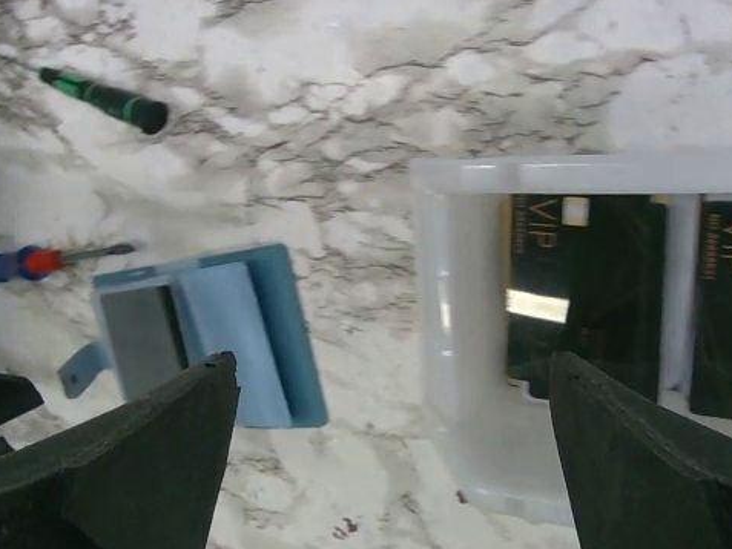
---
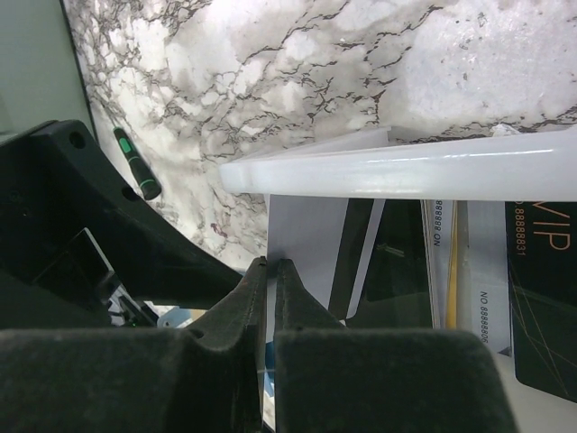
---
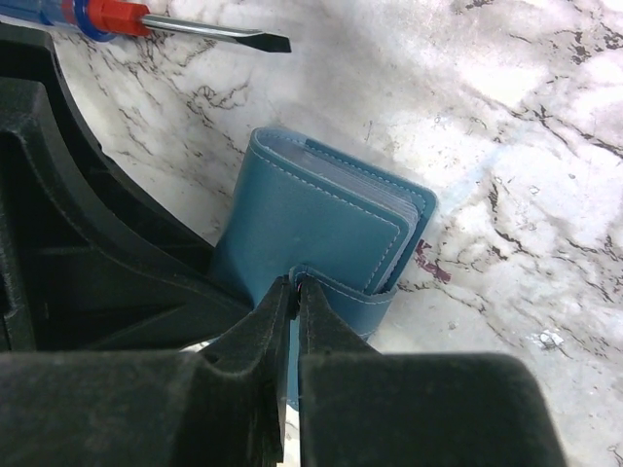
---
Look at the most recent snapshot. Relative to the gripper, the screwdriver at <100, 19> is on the left.
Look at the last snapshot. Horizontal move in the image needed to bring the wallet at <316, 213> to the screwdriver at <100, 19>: left.
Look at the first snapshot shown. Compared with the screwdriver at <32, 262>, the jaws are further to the right in the image.
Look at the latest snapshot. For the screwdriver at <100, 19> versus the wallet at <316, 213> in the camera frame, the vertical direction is up.
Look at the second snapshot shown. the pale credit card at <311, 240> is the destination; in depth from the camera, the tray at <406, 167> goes farther
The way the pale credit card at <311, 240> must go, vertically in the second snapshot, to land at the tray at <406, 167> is up.
